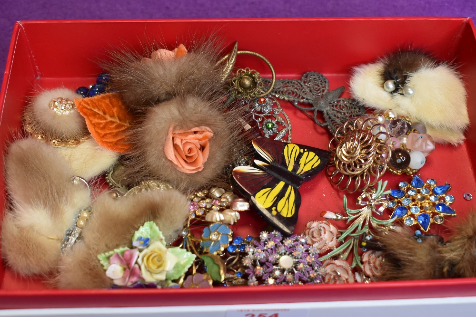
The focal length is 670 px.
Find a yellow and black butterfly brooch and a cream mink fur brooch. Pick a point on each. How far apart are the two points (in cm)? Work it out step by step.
Yellow and black butterfly brooch: at (279, 179), depth ≈ 37.1 cm
Cream mink fur brooch: at (415, 92), depth ≈ 40.8 cm
Gap across the image ≈ 10.1 cm
Depth gap = 40.8 - 37.1 = 3.7 cm
Distance = √(gap across the image² + depth gap²) = √(10.1² + 3.7²) = 10.8 cm
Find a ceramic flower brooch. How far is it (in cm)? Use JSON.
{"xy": [146, 260], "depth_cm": 32.8}
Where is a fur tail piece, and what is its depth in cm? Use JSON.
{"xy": [411, 256], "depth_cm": 34.9}
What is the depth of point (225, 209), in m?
0.370
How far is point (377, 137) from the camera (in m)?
0.390
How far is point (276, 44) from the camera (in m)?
0.419
